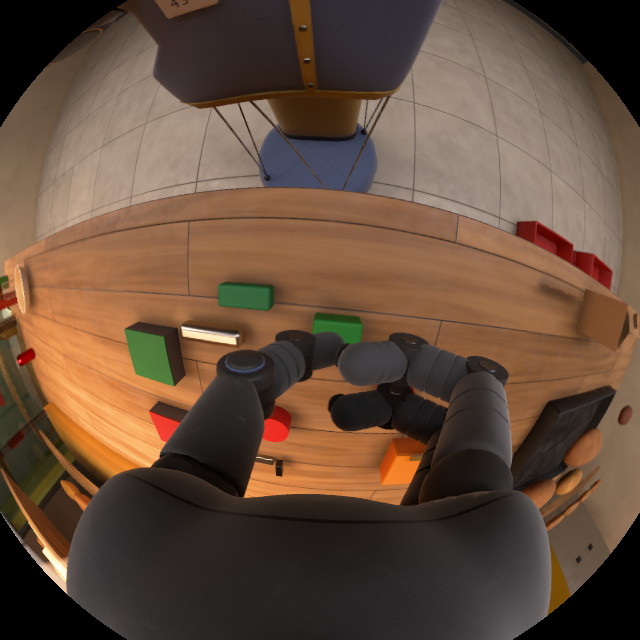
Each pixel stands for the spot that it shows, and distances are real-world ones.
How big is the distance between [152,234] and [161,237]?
0.022 m

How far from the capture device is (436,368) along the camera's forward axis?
0.290 ft

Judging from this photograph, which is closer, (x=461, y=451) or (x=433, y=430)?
(x=461, y=451)

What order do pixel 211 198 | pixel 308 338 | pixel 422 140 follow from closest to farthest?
pixel 308 338 < pixel 211 198 < pixel 422 140

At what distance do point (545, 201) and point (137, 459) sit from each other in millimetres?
2629

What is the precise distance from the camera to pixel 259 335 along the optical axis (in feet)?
1.012

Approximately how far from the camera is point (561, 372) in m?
0.308

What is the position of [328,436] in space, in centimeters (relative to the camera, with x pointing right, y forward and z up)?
(1.5, 36.5, -20.8)

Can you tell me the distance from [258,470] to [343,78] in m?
0.727

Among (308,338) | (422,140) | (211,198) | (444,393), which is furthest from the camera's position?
(422,140)

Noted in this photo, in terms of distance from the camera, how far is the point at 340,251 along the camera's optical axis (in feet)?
0.877

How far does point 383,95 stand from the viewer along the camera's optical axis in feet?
0.688

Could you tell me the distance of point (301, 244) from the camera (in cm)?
26.7

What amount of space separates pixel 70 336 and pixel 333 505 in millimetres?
778

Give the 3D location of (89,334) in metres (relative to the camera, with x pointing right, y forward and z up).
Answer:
(-0.557, 0.338, -0.035)

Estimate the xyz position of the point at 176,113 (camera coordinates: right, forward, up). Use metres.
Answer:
(-0.949, 0.811, 1.366)

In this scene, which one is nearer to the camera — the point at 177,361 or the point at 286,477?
the point at 177,361

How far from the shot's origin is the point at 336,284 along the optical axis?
0.920 ft

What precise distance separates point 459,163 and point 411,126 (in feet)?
1.111

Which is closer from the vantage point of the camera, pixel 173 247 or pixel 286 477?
pixel 173 247

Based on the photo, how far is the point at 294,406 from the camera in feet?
1.134

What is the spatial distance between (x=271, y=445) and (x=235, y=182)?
3.970 feet

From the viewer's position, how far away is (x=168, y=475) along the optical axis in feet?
0.099
